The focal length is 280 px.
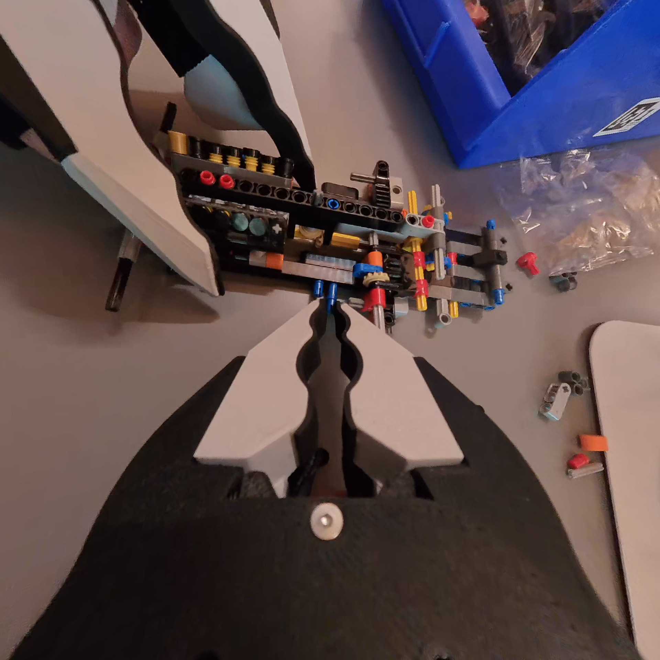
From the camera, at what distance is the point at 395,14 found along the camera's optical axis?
0.20m

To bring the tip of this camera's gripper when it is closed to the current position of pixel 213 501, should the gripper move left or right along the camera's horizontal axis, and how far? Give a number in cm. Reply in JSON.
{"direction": "left", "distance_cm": 2.4}

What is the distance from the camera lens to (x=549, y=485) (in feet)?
0.53

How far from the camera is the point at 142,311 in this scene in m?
0.14

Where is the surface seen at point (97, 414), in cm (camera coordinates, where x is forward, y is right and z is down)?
(12.3, -10.3, 3.7)

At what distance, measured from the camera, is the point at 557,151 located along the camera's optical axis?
0.708ft

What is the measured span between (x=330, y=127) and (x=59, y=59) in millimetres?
146

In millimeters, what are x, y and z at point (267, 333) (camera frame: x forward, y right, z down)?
(146, -33, 2)

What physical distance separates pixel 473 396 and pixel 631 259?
6.98 inches

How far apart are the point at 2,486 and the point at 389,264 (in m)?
0.19

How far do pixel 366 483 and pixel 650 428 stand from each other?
19.3 cm

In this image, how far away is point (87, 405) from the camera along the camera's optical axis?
122 millimetres

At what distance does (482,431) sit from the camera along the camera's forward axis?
0.07 m

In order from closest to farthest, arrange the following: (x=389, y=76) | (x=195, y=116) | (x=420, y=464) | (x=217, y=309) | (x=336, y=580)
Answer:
(x=336, y=580), (x=420, y=464), (x=217, y=309), (x=195, y=116), (x=389, y=76)

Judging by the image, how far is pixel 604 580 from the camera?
154mm

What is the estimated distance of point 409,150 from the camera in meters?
0.19

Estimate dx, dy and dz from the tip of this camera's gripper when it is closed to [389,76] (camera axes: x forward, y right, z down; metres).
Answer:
(0.051, 0.043, -0.171)

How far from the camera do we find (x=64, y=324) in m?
0.13

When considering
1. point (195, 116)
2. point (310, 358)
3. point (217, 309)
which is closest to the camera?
point (310, 358)

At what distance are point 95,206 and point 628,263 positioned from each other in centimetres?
35.6

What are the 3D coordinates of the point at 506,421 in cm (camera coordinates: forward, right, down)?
(16.3, 10.4, 5.4)

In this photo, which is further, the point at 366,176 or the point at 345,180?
the point at 345,180

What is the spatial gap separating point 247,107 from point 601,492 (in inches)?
11.40

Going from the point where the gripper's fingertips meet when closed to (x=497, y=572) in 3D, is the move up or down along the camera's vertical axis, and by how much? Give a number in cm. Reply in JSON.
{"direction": "down", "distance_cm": 5.3}

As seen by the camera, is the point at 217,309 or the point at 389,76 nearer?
the point at 217,309

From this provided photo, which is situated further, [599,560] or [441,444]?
[599,560]

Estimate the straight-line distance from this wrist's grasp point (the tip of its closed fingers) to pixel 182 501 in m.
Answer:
0.11
